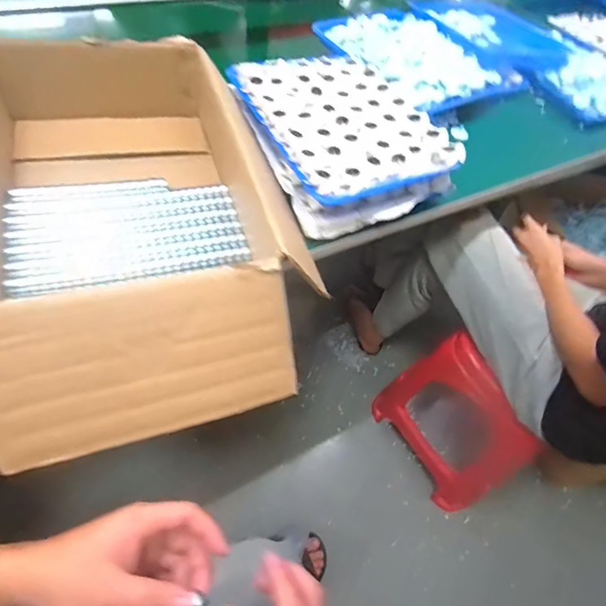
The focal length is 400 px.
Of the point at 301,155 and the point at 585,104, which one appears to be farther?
the point at 585,104

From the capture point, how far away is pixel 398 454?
44.78 inches

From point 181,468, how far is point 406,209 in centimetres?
88.6

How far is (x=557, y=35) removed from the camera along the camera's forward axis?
1.01 metres

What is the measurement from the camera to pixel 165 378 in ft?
1.18

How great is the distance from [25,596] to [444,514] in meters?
1.03

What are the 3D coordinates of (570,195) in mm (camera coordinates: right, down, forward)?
(886, -356, 1331)

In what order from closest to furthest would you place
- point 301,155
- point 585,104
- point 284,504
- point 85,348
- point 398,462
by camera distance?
point 85,348 → point 301,155 → point 585,104 → point 284,504 → point 398,462

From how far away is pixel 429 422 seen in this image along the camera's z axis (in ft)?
3.97

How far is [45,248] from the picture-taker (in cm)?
45.7

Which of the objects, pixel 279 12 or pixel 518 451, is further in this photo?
pixel 279 12

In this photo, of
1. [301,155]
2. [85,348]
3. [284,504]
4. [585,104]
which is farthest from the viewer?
[284,504]

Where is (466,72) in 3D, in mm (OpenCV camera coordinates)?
(309, -437, 762)

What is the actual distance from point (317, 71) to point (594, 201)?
1150 mm

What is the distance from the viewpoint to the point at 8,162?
0.42 meters

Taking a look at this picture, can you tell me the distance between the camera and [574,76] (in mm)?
865

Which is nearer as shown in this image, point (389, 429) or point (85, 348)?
point (85, 348)

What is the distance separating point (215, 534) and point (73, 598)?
98 millimetres

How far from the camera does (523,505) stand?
1.04 meters

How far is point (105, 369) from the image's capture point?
0.34 metres

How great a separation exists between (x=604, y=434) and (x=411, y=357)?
0.67 m

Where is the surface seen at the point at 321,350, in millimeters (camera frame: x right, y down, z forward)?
(57, 147, 1258)

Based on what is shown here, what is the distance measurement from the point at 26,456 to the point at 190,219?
1.023ft
